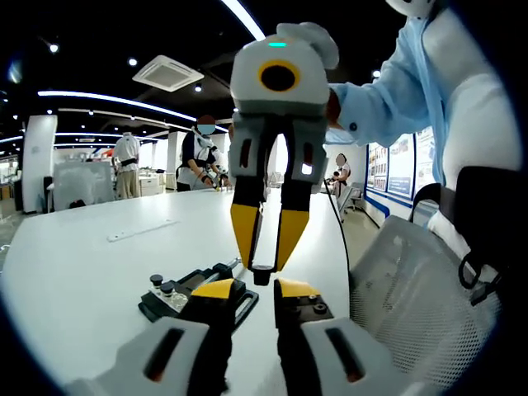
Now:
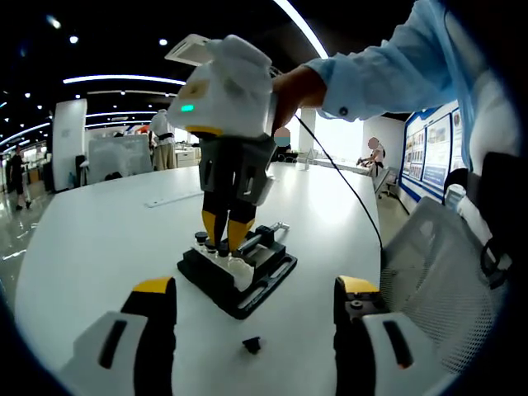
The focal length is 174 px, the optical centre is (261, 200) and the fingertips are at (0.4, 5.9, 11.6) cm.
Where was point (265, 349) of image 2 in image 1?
[234, 389]
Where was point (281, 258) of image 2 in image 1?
[242, 295]
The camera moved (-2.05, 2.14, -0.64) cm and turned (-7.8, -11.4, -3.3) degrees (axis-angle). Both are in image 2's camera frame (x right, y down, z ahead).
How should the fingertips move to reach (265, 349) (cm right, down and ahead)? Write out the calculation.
Match in image 1: (234, 389)
Lens distortion: too large to triangulate
Estimated depth ≈ 13.3 cm
Right of the camera ≈ 0.5 cm
Down from the camera ≈ 15.7 cm
Offset = (right, down, depth) - fingertips = (0.5, 15.7, 13.3) - (0.4, 5.9, 11.6) = (0.1, 9.8, 1.7) cm
Between the fingers? no
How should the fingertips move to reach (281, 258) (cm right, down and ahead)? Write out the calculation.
Match in image 1: (242, 295)
Lens distortion: too large to triangulate
Estimated depth ≈ 27.8 cm
Right of the camera ≈ 3.5 cm
Down from the camera ≈ 9.7 cm
Offset = (right, down, depth) - fingertips = (3.5, 9.7, 27.8) - (0.4, 5.9, 11.6) = (3.1, 3.8, 16.2) cm
Between the fingers? no
